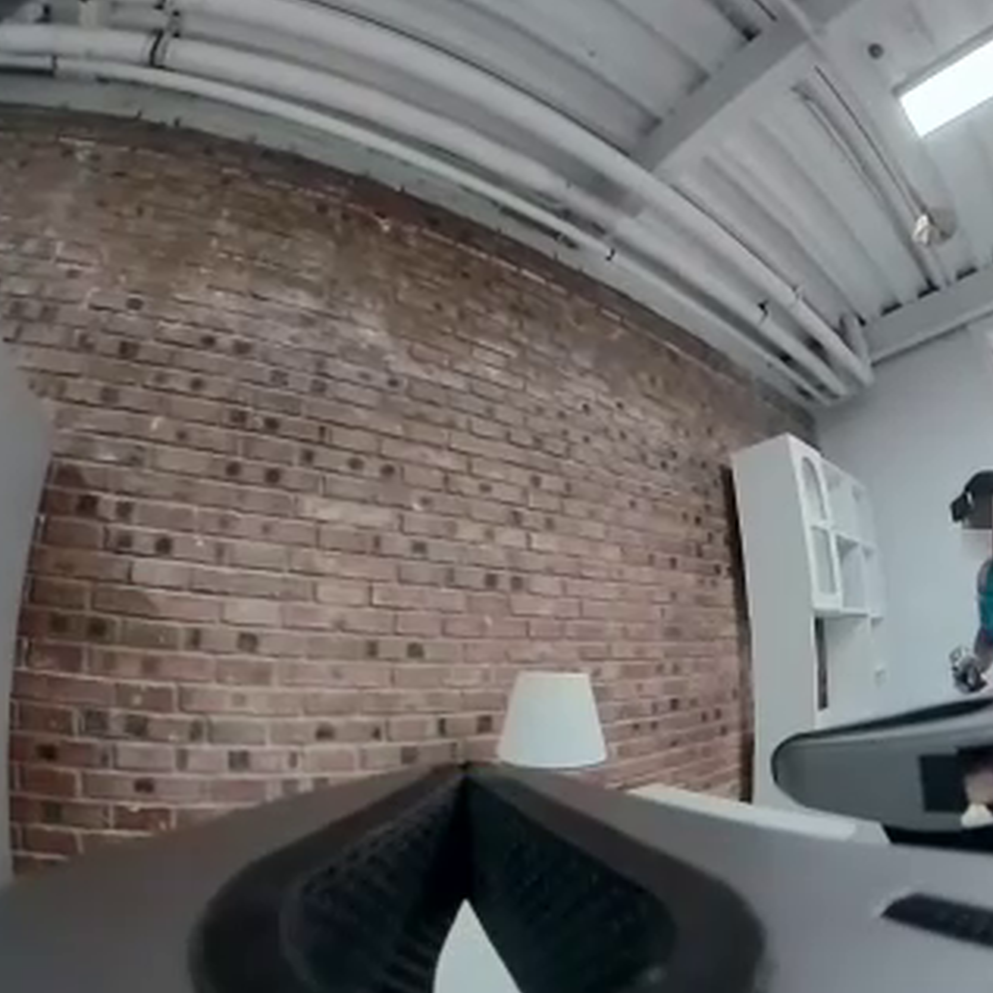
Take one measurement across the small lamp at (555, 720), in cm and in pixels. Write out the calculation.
Physical span ~ 16.7 cm
Edges: (505, 720), (596, 720)
Span in the image = 596 - 505 = 91 px
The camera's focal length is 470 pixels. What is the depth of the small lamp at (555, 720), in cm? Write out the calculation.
Depth = focal length * physical span / span in the image = 470 * 16.7 / 91 = 86.3 cm
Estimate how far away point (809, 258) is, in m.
1.843
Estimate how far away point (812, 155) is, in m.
1.302
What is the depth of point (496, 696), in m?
1.095
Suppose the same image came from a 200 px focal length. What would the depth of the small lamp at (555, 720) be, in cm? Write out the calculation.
Depth = focal length * physical span / span in the image = 200 * 16.7 / 91 = 36.7 cm
